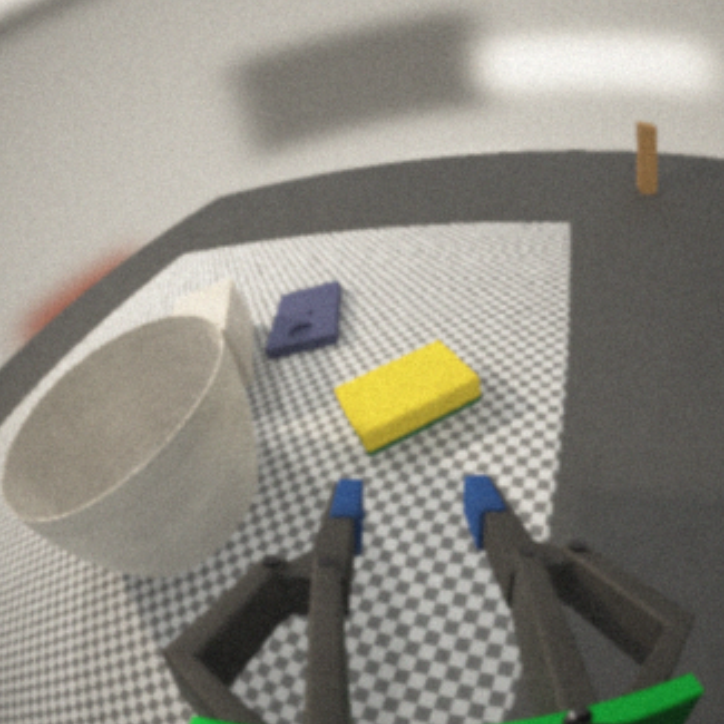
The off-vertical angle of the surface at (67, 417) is 7°.
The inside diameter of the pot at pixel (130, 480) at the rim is 8.3in.
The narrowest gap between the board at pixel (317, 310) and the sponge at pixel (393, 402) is 3.8in.
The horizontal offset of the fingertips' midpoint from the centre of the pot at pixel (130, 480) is 9.7in.
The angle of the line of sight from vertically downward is 54°.
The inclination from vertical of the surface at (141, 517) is 6°.
